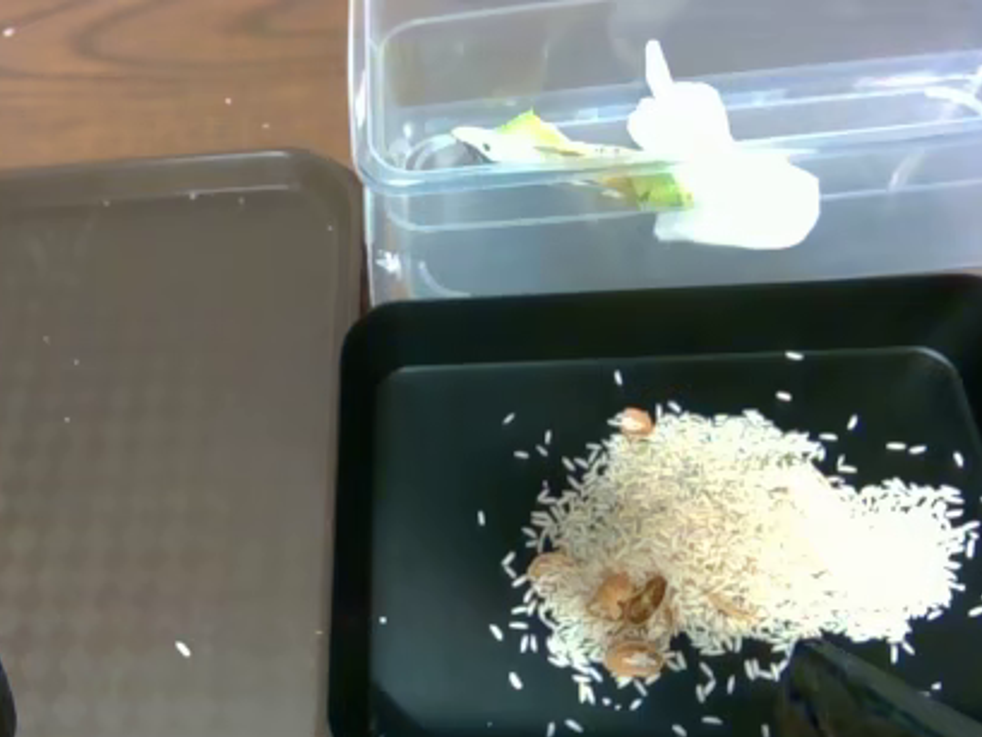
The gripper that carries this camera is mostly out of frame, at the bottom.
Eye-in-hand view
Input: does the gripper need to shift left to line up with the black tray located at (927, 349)
(Y/N)
Output: N
Input: What's the depth to the black tray?
Output: around 334 millimeters
